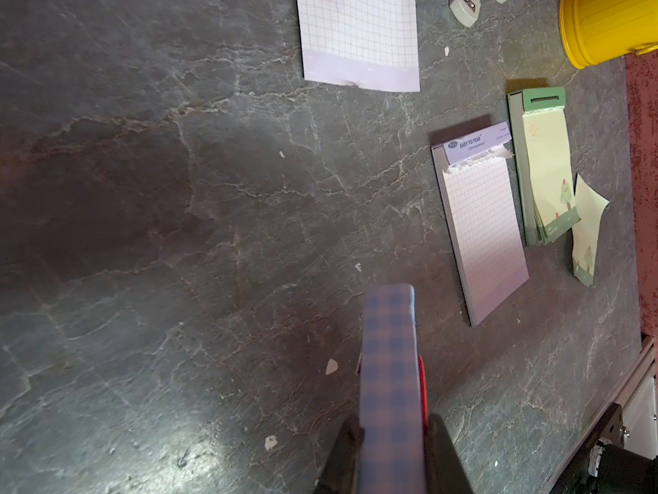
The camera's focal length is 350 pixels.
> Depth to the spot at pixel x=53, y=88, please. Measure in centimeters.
Roughly 16 cm.
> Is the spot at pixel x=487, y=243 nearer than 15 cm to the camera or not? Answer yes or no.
No.
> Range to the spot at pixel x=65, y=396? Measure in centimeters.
Roughly 16 cm.
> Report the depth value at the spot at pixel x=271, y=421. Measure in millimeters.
Roughly 202 mm.
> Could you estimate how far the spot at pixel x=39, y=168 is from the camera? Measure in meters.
Roughly 0.15 m.
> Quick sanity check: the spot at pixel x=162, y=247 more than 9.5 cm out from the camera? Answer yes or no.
Yes.
